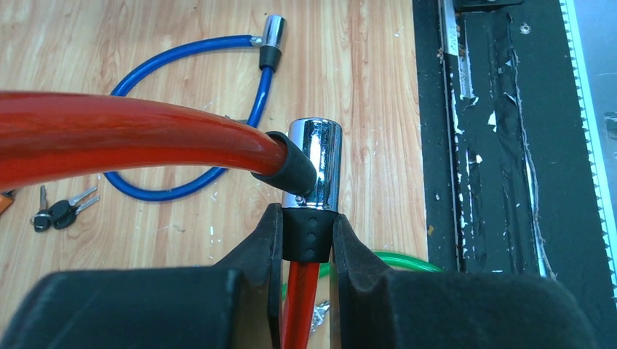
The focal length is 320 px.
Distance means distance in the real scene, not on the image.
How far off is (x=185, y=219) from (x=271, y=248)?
10.18 inches

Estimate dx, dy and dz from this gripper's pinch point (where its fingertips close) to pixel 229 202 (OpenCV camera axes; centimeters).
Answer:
(-8.6, 0.7, 17.4)

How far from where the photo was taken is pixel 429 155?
313 millimetres

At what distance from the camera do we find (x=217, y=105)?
1.155 feet

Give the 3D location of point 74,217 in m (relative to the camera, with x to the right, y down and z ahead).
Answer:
(-0.260, 0.043, 0.337)

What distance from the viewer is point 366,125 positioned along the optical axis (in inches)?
12.78

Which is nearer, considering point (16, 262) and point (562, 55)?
point (562, 55)

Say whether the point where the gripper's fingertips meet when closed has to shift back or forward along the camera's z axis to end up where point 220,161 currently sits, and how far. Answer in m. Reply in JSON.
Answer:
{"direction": "back", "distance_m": 0.075}

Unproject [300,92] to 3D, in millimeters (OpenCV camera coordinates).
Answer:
(-15, -93, 343)

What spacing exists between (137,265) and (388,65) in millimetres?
337

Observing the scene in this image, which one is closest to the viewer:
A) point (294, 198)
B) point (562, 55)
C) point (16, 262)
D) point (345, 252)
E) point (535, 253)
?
point (345, 252)

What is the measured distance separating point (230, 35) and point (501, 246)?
36.7cm

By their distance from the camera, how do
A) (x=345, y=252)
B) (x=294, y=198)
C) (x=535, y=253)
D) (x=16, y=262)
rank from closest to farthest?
(x=345, y=252), (x=294, y=198), (x=535, y=253), (x=16, y=262)

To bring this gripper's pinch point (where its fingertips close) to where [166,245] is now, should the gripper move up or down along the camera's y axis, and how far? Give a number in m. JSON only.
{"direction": "down", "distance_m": 0.051}

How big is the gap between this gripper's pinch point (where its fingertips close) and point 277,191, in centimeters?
17.4

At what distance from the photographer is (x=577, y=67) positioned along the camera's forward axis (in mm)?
308

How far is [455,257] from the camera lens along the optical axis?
292 mm

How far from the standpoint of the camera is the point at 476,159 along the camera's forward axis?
0.995ft

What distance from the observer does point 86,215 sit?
0.34m

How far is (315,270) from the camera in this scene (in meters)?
0.13

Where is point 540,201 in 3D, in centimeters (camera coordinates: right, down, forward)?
(20.7, 2.2, 28.4)

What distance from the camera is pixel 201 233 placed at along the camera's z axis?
31.9 cm

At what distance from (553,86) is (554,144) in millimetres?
61

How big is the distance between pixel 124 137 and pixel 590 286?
1.157ft

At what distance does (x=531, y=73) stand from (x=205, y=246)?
1.219 feet

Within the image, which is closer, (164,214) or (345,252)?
(345,252)

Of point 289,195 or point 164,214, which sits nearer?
point 289,195
